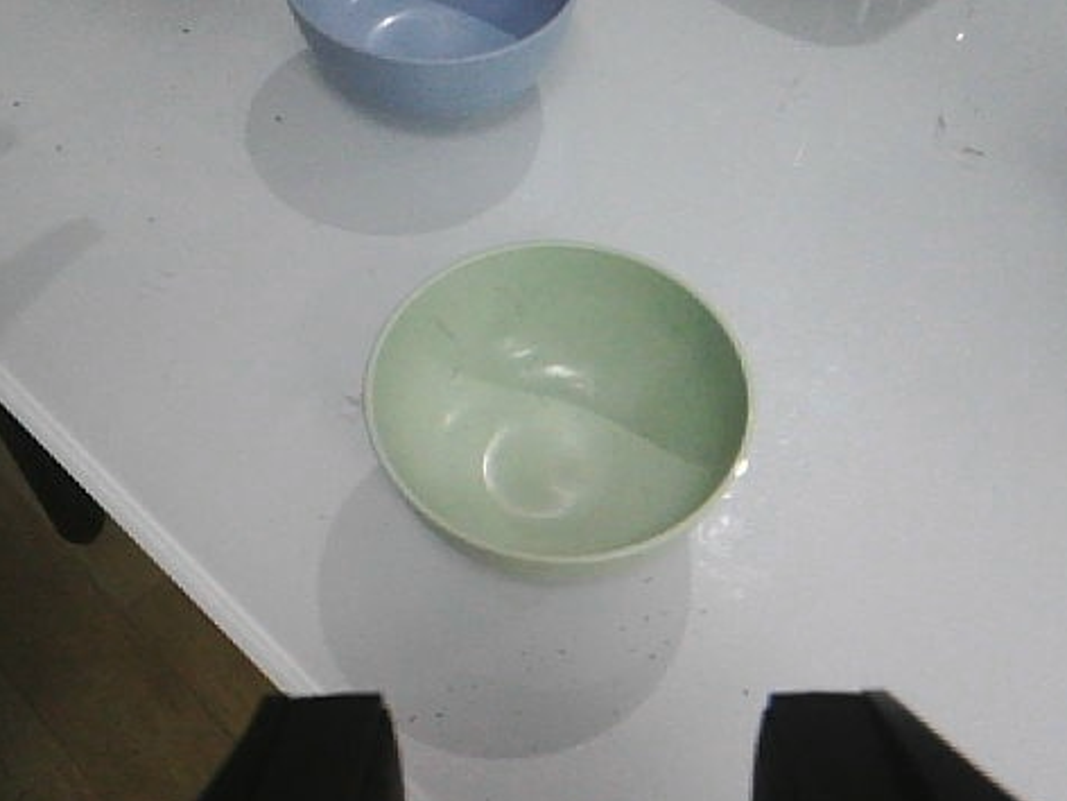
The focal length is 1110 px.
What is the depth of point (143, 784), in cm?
108.3
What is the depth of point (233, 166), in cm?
50.3
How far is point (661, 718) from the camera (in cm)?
38.5
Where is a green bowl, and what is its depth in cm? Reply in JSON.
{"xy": [554, 392], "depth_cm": 42.6}
